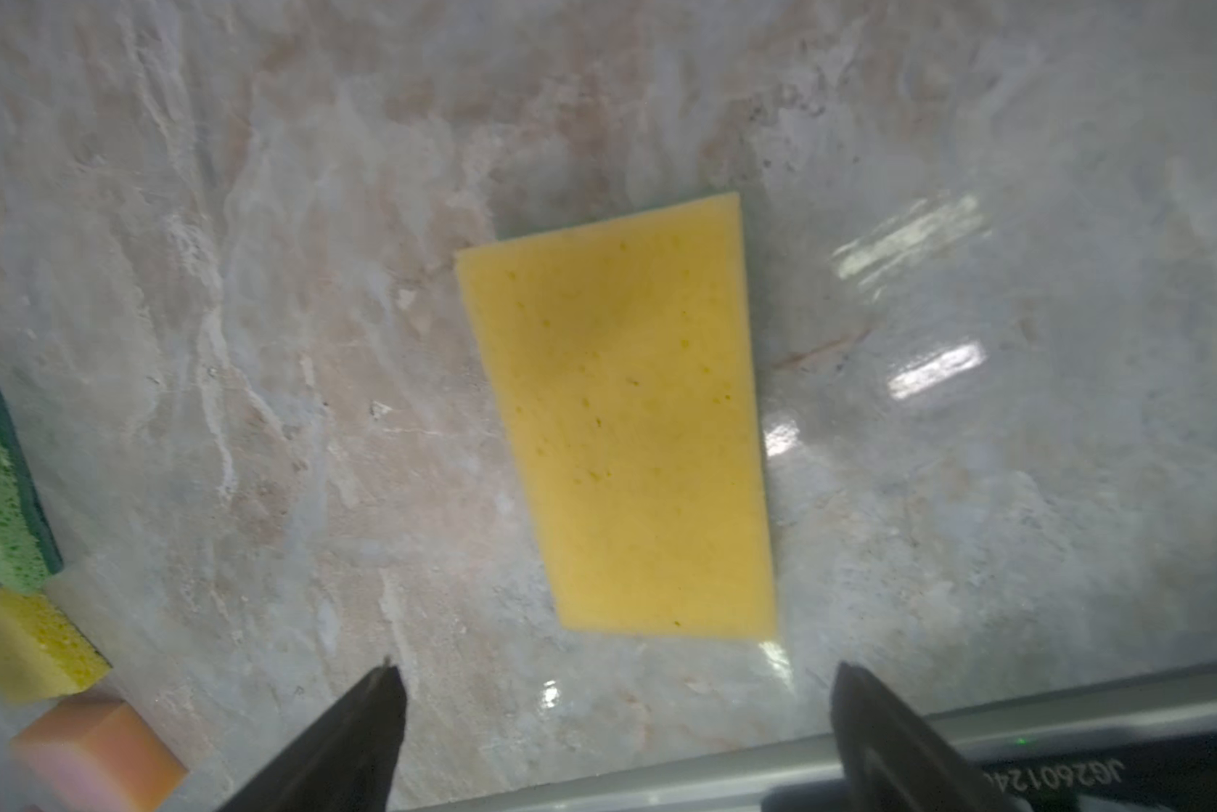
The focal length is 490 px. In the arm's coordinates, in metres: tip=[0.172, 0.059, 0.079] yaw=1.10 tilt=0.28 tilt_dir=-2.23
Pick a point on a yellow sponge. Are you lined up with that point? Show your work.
Yellow sponge: pixel (620, 432)
Where the gripper would land: (662, 530)
Gap right in the picture ≈ -0.012 m
Gap up in the picture ≈ 0.028 m
Picture right, in the arm's axes = (cos(yaw), sin(yaw)) = (cos(1.10), sin(1.10)) = (0.454, 0.891)
Picture up, in the arm's axes = (-sin(yaw), cos(yaw)) = (-0.891, 0.454)
Move = gap right · picture right + gap up · picture up = -0.012 · (0.454, 0.891) + 0.028 · (-0.891, 0.454) = (-0.030, 0.002) m
New position = tip + move = (0.172, 0.059) + (-0.030, 0.002) = (0.142, 0.061) m
Length of the move = √((-0.030)² + 0.002²) = 0.030 m
Lined up (within 0.02 m)? 0.030 ≥ 0.02, so no
